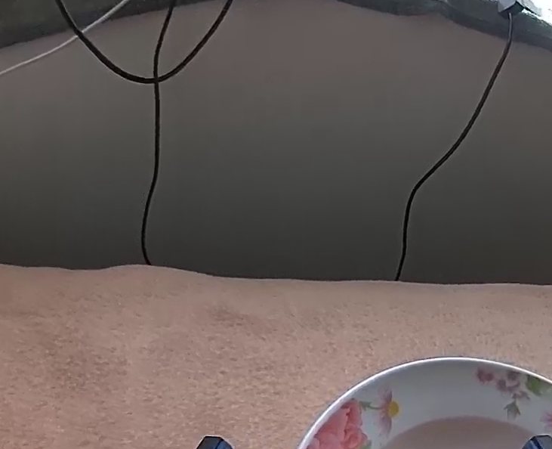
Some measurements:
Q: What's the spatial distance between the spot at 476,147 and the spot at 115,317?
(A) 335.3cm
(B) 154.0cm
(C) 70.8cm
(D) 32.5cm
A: D
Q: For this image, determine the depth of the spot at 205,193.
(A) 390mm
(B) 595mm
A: A
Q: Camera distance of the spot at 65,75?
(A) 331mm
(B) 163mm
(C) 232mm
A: A
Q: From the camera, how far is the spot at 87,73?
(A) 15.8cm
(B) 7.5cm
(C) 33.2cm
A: C
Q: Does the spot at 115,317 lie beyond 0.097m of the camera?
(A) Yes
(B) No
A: A
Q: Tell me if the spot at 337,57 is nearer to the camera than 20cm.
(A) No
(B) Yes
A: A
